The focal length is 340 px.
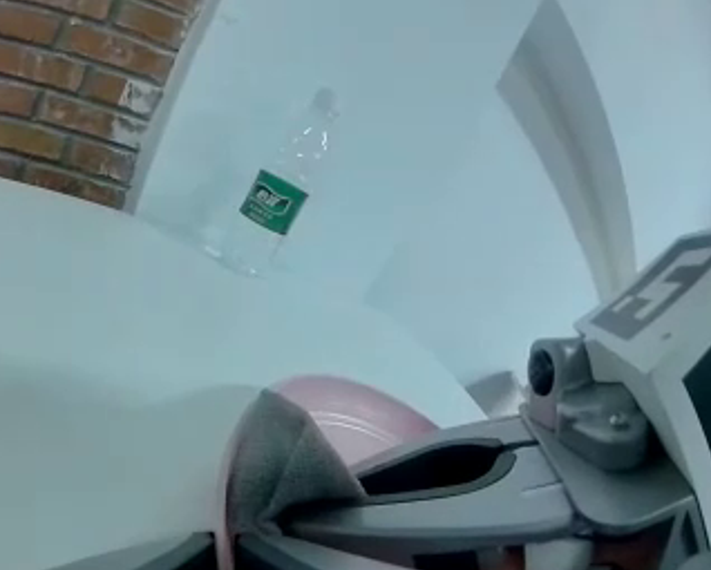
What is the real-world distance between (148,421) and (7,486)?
0.08m

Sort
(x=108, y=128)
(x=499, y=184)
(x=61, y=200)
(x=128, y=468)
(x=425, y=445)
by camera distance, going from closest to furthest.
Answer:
(x=128, y=468)
(x=425, y=445)
(x=61, y=200)
(x=108, y=128)
(x=499, y=184)

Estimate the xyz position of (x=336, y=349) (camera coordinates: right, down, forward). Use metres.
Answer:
(-0.019, 0.071, 0.378)

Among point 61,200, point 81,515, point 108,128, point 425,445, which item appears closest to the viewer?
point 81,515

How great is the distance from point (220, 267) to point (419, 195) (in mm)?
361

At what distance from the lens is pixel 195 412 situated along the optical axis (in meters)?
0.16

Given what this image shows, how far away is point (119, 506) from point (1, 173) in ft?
2.00

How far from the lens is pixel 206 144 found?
389mm

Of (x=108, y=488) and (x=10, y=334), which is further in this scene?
(x=10, y=334)

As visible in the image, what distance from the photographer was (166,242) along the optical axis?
355mm

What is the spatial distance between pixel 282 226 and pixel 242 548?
0.35 meters

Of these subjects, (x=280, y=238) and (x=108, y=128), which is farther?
(x=108, y=128)

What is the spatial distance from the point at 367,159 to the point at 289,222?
190mm

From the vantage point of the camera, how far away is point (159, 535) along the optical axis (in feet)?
0.30

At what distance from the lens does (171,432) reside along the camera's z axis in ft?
0.46

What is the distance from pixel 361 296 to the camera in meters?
0.64

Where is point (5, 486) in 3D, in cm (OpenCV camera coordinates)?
(-11.9, 6.7, 6.0)

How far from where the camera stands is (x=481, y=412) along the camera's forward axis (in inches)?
21.44

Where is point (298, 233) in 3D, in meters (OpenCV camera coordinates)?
(-0.081, -0.078, 0.515)

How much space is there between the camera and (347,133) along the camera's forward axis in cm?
48.3

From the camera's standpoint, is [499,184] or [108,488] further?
[499,184]

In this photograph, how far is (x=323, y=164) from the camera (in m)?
0.48

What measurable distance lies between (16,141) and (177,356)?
51.9cm
